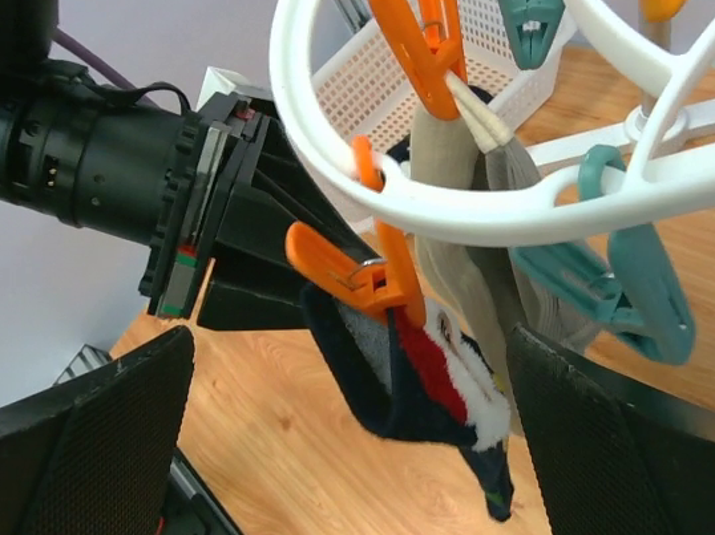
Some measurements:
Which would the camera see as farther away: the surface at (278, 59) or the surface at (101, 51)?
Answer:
The surface at (101, 51)
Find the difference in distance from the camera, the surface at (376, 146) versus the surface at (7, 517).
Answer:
64.3 cm
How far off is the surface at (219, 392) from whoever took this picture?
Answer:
65.9 cm
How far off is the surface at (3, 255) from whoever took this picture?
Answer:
68.1 cm
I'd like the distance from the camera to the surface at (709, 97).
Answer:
53.9 cm
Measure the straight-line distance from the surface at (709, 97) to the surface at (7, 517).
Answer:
66.6 cm
